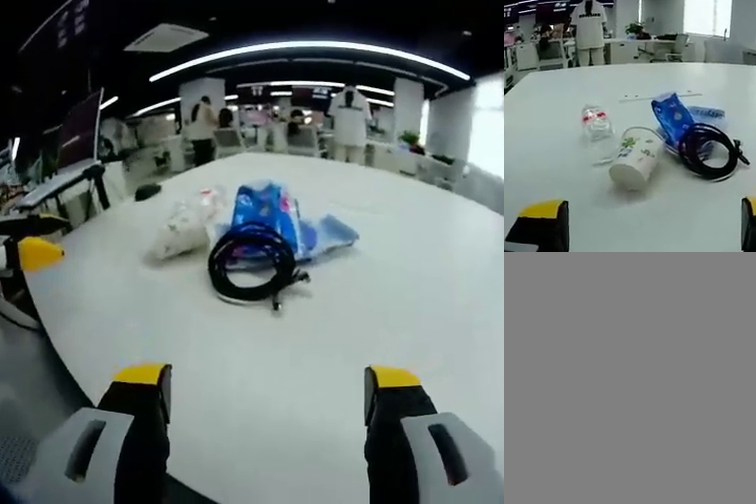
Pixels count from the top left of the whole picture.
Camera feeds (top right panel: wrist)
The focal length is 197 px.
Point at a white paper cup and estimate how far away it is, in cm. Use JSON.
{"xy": [635, 159], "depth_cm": 25.3}
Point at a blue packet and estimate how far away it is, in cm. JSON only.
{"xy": [675, 117], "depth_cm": 38.7}
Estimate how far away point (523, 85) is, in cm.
73.1
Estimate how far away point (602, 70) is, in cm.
98.3
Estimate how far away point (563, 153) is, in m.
0.34
